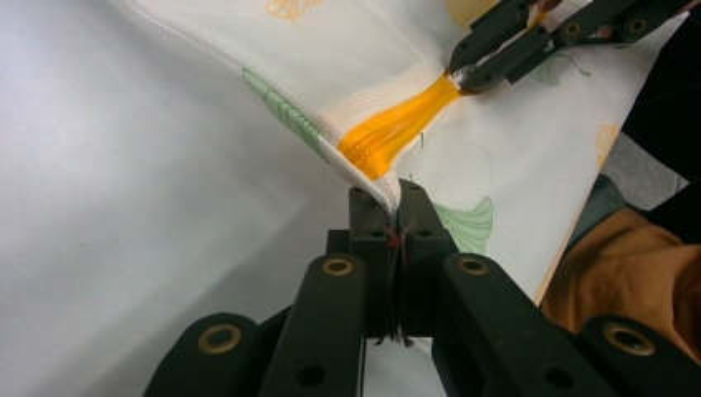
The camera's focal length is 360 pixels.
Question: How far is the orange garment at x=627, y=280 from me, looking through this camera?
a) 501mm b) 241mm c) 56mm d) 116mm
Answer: b

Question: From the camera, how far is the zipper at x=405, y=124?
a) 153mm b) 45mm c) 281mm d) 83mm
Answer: a

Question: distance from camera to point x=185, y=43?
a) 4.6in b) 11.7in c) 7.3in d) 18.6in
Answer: a

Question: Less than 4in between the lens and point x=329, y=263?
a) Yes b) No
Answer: a

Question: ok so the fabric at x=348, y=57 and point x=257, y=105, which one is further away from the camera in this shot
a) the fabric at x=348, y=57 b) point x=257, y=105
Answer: a

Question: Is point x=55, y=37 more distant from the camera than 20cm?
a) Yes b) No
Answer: b

